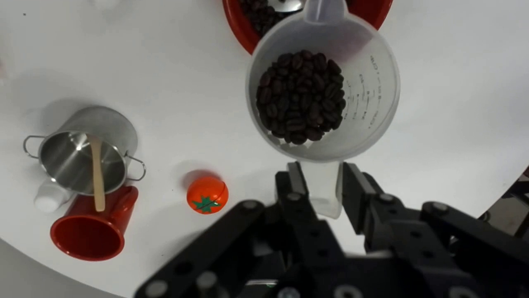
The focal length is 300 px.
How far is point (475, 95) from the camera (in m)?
0.42
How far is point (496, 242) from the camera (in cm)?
10.3
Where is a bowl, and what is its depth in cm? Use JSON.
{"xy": [238, 27], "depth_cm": 28.6}
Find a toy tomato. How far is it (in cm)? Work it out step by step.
Position in the image: (207, 194)
Edge pixels: (186, 194), (228, 194)
Span in pixels = 228 − 186 = 42 px
True span ≈ 6.1 cm
Depth = focal length × true span / span in pixels = 300 × 6.1 / 42 = 43.6 cm
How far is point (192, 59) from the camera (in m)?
0.36
